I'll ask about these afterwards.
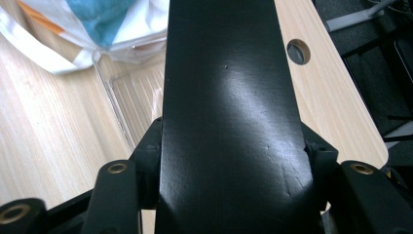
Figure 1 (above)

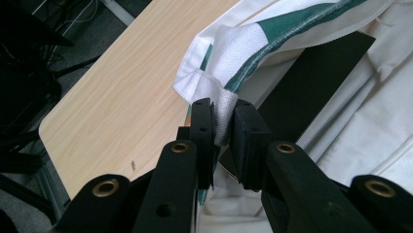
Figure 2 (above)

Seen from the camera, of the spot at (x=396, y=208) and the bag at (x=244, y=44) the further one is the bag at (x=244, y=44).
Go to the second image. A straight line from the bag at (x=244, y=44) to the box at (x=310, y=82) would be 4 inches long.
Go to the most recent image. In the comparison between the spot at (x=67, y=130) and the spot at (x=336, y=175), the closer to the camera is the spot at (x=336, y=175).
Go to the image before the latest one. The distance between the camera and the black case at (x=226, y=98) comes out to 3 inches.
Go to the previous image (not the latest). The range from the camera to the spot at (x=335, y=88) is 15 inches.
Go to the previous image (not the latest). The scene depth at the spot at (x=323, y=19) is 50 inches.
